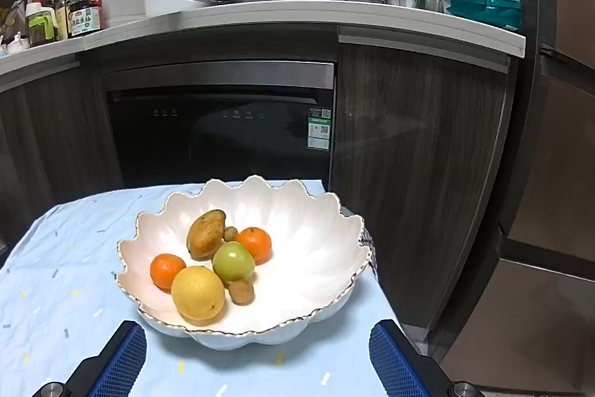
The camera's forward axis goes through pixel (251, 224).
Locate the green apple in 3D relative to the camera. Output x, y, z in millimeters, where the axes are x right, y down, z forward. (-27, 29, 356)
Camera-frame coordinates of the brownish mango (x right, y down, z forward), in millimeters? (-65, -3, 409)
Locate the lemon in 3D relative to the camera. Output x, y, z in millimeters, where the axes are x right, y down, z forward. (-58, 59, 307)
